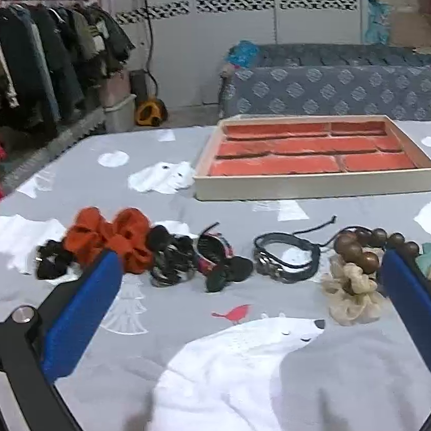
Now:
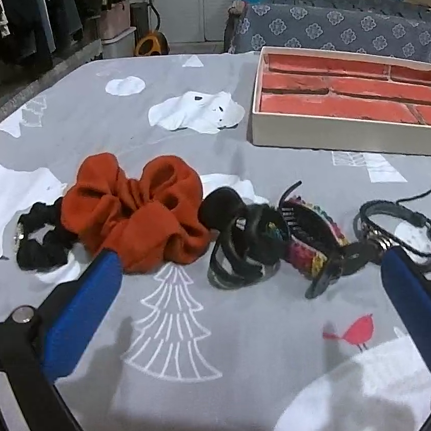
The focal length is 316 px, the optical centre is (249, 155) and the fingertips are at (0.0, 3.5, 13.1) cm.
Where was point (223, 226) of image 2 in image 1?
[159, 249]
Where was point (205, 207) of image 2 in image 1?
[149, 238]
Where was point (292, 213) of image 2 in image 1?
[206, 242]
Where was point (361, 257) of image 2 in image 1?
[243, 267]
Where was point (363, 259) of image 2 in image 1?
[247, 269]
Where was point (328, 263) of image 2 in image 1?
[216, 269]
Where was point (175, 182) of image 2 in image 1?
[132, 224]
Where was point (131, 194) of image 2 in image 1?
[106, 231]
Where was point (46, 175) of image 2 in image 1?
[55, 223]
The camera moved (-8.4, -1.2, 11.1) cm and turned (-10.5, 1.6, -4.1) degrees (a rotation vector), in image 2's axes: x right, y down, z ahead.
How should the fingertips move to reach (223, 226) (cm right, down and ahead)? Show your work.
In image 1: (159, 249)
Lens distortion: too large to triangulate
Estimated depth ≈ 17.8 cm
Right of the camera = (x − centre x) × depth ÷ focal length = (223 − 249) × 17.8 ÷ 316 = -1.5 cm
Down from the camera = (y − centre y) × depth ÷ focal length = (226 − 155) × 17.8 ÷ 316 = 4.0 cm
From the fingertips = (right, down, depth) − fingertips = (-1.5, 4.0, 17.8) − (0.0, 3.5, 13.1) = (-1.5, 0.5, 4.7) cm
Between the fingers? no
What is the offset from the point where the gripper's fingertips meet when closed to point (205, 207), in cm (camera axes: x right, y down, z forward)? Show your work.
In image 1: (149, 238)
Lens distortion: too large to triangulate
Estimated depth ≈ 18.4 cm
Right of the camera = (x − centre x) × depth ÷ focal length = (205 − 249) × 18.4 ÷ 316 = -2.6 cm
Down from the camera = (y − centre y) × depth ÷ focal length = (207 − 155) × 18.4 ÷ 316 = 3.0 cm
From the fingertips = (right, down, depth) − fingertips = (-2.6, 3.0, 18.4) − (0.0, 3.5, 13.1) = (-2.6, -0.5, 5.3) cm
Between the fingers? no
